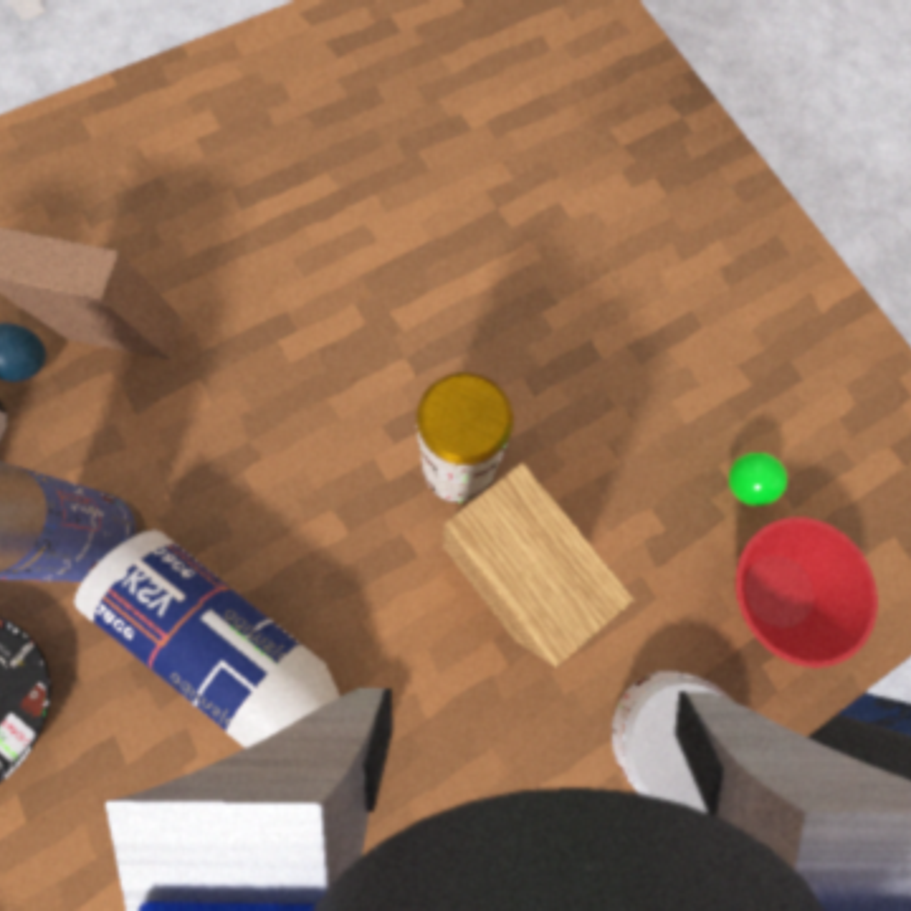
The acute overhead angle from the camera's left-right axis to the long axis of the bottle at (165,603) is 37°.
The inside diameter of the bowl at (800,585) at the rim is 3.6 in.
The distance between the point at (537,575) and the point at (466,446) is 3.1 in.
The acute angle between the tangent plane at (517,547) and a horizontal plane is 0°.
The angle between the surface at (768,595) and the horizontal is 0°.
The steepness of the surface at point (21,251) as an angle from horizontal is 0°.
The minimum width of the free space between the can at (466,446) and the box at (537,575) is 0.5 in.
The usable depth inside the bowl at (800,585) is 1.3 in.
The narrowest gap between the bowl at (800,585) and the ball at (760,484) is 0.7 in.
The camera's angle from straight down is 13°.
